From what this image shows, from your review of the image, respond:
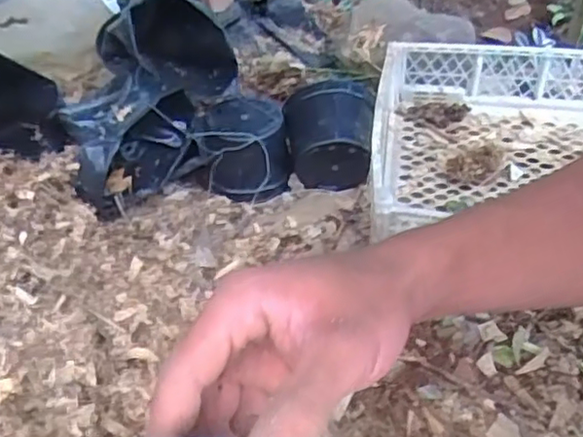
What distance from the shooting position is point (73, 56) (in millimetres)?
1132

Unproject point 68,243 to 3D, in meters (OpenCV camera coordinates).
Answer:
(-0.247, 0.028, 0.732)

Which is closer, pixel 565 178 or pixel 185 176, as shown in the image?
pixel 565 178

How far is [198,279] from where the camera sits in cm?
78.6

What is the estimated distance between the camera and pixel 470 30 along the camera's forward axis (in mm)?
1078

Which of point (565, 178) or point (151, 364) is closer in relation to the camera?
point (565, 178)

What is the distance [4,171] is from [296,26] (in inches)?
24.30

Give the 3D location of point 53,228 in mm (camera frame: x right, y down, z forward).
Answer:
(-266, 11, 738)

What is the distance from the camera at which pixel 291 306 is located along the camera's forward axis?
279 mm

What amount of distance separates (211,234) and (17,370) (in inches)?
12.57

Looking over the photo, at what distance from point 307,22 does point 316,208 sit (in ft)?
1.449

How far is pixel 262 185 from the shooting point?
0.933 m

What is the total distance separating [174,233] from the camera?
2.779ft

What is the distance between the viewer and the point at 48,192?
2.525ft

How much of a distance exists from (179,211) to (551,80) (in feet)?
1.994

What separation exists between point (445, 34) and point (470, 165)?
255 millimetres

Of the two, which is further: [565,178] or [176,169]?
[176,169]

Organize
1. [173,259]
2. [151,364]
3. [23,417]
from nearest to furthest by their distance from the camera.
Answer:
[23,417], [151,364], [173,259]

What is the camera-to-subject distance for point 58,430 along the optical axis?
0.558 meters

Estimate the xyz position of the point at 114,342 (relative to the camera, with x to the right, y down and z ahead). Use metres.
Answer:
(-0.185, 0.129, 0.689)

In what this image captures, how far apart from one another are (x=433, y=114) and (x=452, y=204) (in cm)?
20.1

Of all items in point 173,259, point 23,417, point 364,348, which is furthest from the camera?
point 173,259

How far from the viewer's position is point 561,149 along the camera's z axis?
38.68 inches
